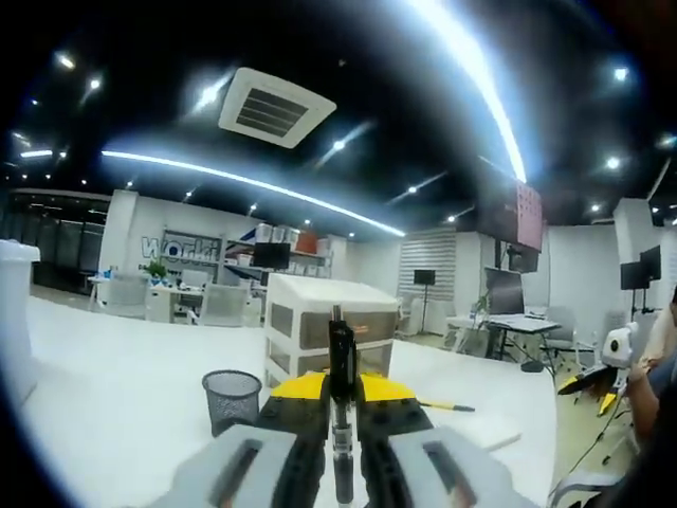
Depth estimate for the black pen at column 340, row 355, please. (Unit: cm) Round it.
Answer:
11
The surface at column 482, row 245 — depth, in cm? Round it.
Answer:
428
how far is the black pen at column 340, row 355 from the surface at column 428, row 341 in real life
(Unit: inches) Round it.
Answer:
184
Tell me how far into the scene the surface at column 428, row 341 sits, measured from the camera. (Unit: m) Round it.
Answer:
4.20
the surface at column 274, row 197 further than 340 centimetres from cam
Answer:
Yes.
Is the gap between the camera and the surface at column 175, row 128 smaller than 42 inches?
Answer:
No.
